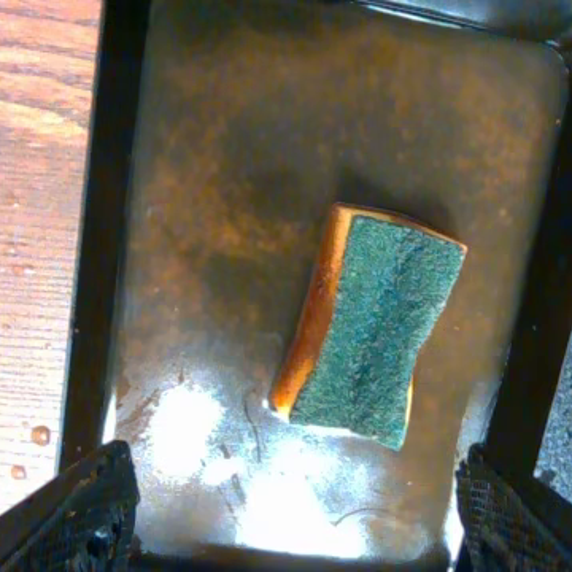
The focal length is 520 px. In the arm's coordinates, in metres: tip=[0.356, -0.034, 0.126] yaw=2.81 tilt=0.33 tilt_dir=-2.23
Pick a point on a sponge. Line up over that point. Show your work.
Sponge: pixel (386, 264)
Spot straight below the gripper: (263, 320)
Gap right in the picture: about 0.045 m
Gap up in the picture: about 0.027 m
Picture right, in the arm's axes = (cos(yaw), sin(yaw)) = (cos(2.81), sin(2.81)) = (-0.946, 0.326)
Picture up, in the arm's axes = (-sin(yaw), cos(yaw)) = (-0.326, -0.946)
Move = gap right * picture right + gap up * picture up = 0.045 * (-0.946, 0.326) + 0.027 * (-0.326, -0.946) = (-0.051, -0.011) m
Goal = tip + move = (0.356, -0.034) + (-0.051, -0.011) = (0.305, -0.045) m
Length of the move = sqrt((-0.051)^2 + (-0.011)^2) = 0.052 m
Lined up already (within 0.02 m)? 0.052 >= 0.02, so no
